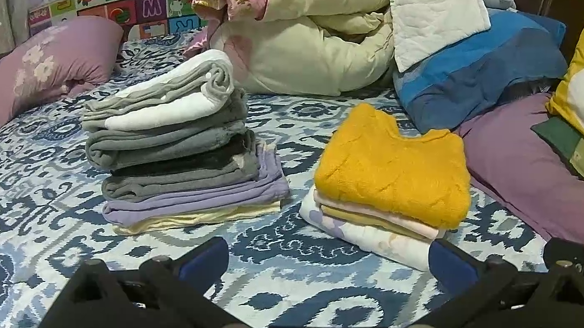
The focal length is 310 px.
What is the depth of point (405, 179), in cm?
35.9
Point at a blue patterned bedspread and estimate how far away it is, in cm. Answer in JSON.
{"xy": [291, 275], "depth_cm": 38.0}
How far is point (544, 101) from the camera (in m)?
0.598
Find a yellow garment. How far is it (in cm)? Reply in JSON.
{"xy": [414, 177], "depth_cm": 36.2}
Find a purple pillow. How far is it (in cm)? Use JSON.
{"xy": [512, 164], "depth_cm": 51.9}
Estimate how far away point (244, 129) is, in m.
0.414
